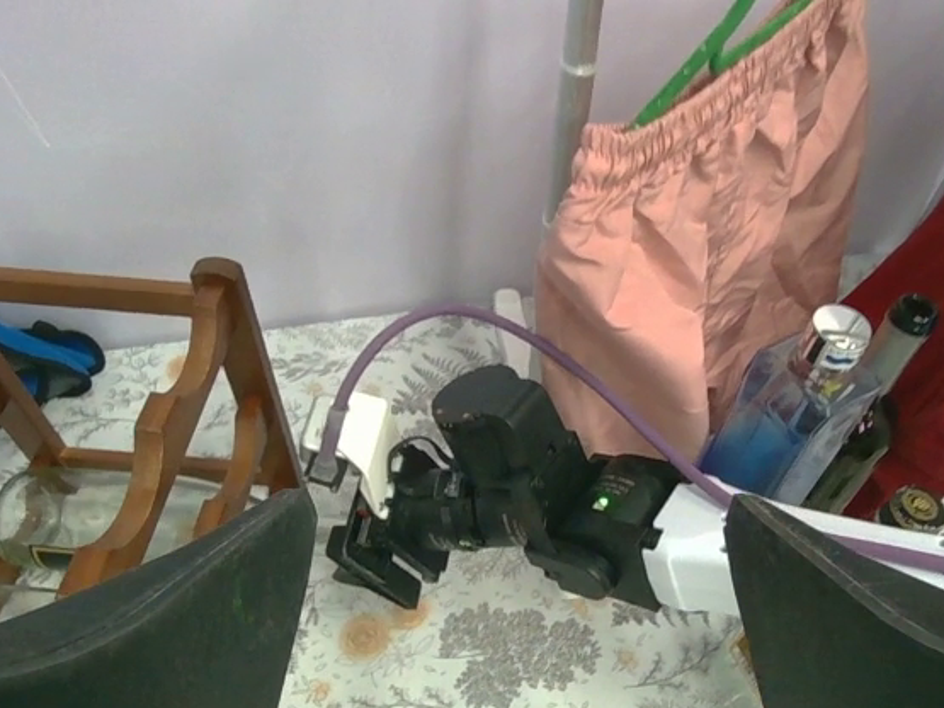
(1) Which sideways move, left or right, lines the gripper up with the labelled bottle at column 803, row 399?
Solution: Right
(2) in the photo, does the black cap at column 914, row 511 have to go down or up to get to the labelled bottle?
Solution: Up
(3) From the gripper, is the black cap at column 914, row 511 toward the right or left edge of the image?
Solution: Right
